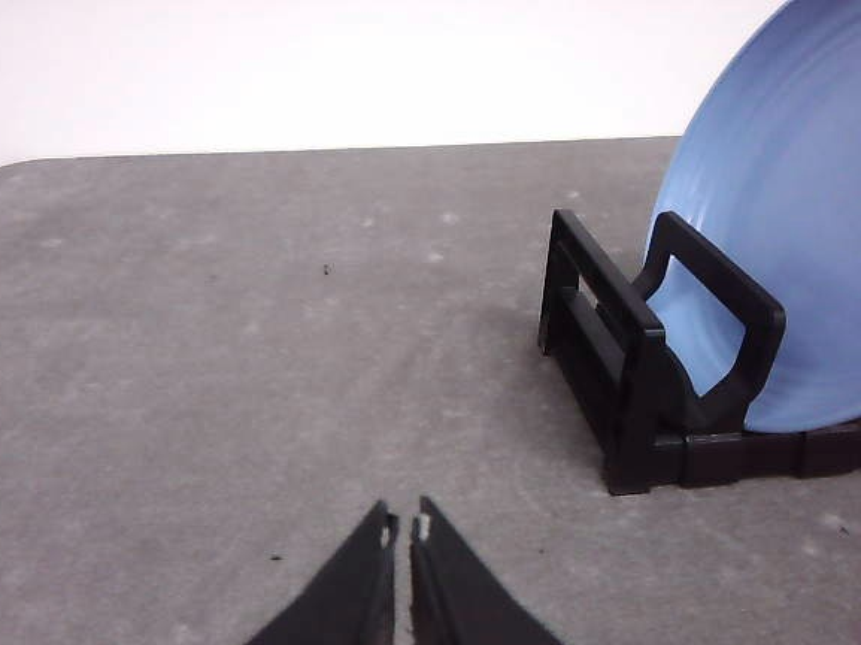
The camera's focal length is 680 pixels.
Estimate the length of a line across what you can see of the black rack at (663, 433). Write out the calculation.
True size ≈ 12.1 cm
Opposite edges: (684, 221), (709, 484)
Size in pixels = √((709 - 684)² + (484 - 221)²) = 264 px
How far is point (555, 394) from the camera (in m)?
0.342
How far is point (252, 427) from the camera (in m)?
0.326
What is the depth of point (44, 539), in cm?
27.1
